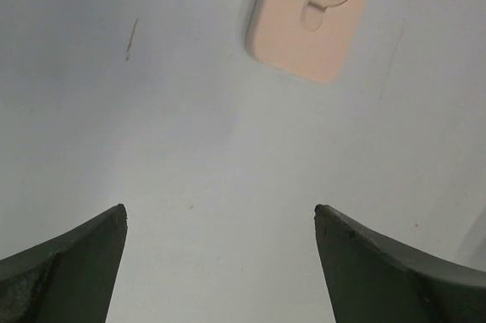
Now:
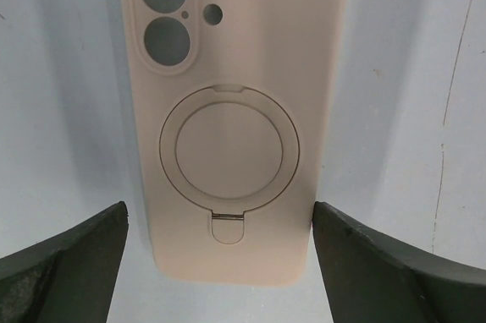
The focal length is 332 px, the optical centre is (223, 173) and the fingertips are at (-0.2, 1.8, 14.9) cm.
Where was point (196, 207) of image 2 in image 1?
out of view
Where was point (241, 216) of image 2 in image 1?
[323, 10]
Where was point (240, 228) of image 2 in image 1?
[320, 20]
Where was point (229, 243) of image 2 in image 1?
[310, 30]
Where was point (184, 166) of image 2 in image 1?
out of view
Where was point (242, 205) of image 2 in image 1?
[328, 2]
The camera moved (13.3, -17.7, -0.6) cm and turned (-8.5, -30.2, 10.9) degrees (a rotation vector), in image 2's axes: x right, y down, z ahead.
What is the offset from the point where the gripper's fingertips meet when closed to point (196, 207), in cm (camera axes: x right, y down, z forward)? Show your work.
Match in image 1: out of view, so can't triangulate
Depth ≈ 15.0 cm
Right of the camera = (x - centre x) · depth / focal length = (196 - 223) · 15.0 / 332 = -1.2 cm
Down from the camera = (y - centre y) · depth / focal length = (207 - 173) · 15.0 / 332 = 1.5 cm
From the fingertips = (right, down, depth) - fingertips = (-1.2, 1.5, 15.0) - (-0.2, 1.8, 14.9) = (-1.0, -0.3, 0.1) cm
Would the fingertips close on that exact spot? yes
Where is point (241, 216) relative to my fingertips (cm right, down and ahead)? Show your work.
Match in image 1: (323, 10)
Lens distortion: small
With the camera's turn undone = (323, 10) rotated by (8.5, 30.2, -10.9) degrees = (544, -186)
Disparity in y = -186 - 216 = -402 px
Pixels from centre = -186 - 173 = -359 px
Depth = (focal length · move down - pixels from centre · move ahead) / disparity = (332 · (-17.7) - (-359) · (-0.6)) / (-402) = (-5876.4 - 215.4) / (-402) = -6091.8 / (-402) = 15.2 cm
Right of the camera = (x - centre x) · depth / focal length = (241 - 223) · 15.2 / 332 = 0.8 cm
Down from the camera = (y - centre y) · depth / focal length = (216 - 173) · 15.2 / 332 = 2.0 cm
From the fingertips = (right, down, depth) - fingertips = (0.8, 2.0, 15.2) - (-0.2, 1.8, 14.9) = (1.0, 0.2, 0.3) cm
Would the fingertips close on that exact spot? yes
